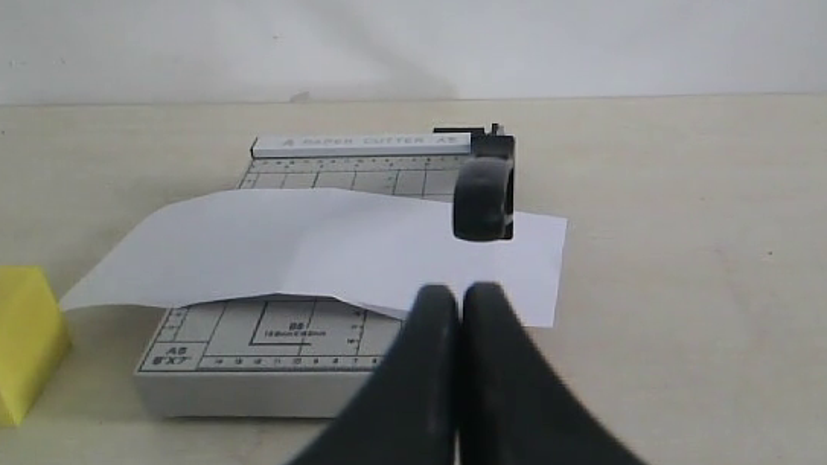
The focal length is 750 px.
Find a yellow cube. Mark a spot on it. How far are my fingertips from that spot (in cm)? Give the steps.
Where the fingertips would meet: pixel (460, 339), depth ≈ 12.1 cm
Yellow cube: pixel (22, 323), depth ≈ 42.1 cm
Ahead = object depth - fingertip depth = 42.1 - 12.1 = 30.0 cm
Right of the fingertips ≈ -24.2 cm
Down from the fingertips ≈ 7.5 cm
Straight-line distance = sqrt(ahead^2 + right^2 + down^2) = sqrt(30.0^2 + (-24.2)^2 + 7.5^2) = 39.3 cm
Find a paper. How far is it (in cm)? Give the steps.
Pixel: (364, 250)
Edge pixels: (118, 246), (561, 262)
Span in the image = sqrt((561 - 118)^2 + (262 - 246)^2) = 443 px
Real span ≈ 27.9 cm
Depth = focal length * real span / span in the image = 750 * 27.9 / 443 = 47.2 cm
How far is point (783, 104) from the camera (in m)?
0.666
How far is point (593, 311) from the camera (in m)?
0.463
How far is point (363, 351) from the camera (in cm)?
39.7
